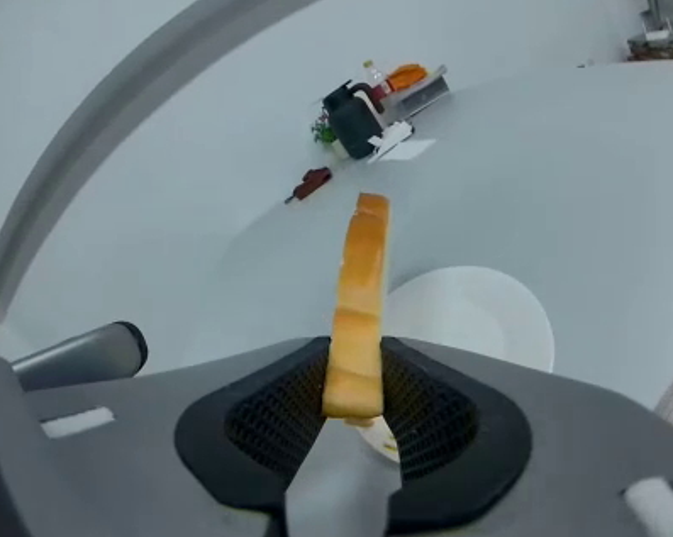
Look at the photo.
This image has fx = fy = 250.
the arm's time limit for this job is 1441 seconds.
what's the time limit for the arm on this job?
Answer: 1441 seconds
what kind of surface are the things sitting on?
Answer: they're on a plain, pale grey or white surface.
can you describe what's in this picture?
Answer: a gripper with black textured fingers holds a strip of bread over a pale surface with a white plate, and a cluster of items including a dark jug sits further back.
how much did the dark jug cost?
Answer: can't tell from a photo
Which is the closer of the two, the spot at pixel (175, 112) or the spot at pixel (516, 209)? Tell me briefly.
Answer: The spot at pixel (516, 209).
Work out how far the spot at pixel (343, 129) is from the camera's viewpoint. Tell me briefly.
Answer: The camera is 25.6 inches from the spot at pixel (343, 129).
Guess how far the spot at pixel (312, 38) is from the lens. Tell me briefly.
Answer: That's 26.4 inches.
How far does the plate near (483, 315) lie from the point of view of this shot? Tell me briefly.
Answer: The depth is 6.8 inches.
